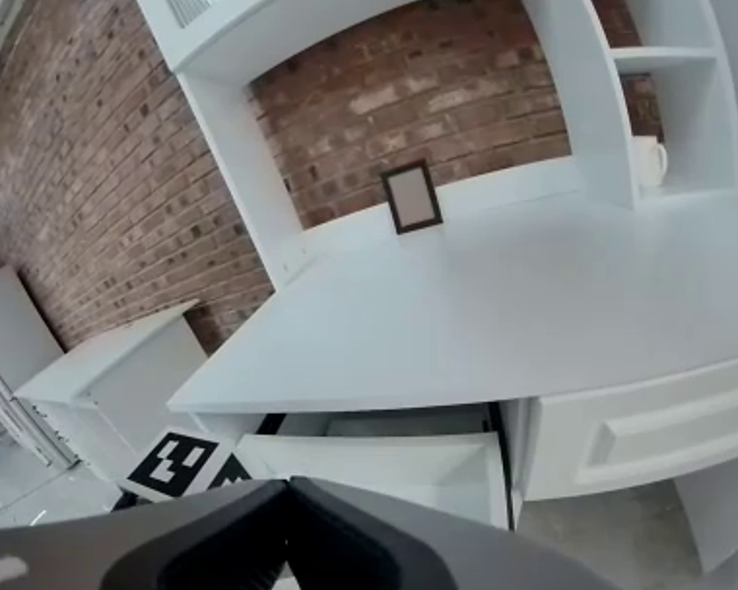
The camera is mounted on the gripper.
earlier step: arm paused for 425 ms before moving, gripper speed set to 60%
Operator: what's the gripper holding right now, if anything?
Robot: nothing
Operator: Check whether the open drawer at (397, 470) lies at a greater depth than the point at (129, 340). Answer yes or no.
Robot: No.
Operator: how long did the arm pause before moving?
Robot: 425 ms
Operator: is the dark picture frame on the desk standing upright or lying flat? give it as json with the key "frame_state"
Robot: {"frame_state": "upright"}
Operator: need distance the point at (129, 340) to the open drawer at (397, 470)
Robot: 96.8 centimeters.
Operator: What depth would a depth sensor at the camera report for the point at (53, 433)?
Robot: 104.3 centimeters.
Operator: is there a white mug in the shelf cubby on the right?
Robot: yes, there is
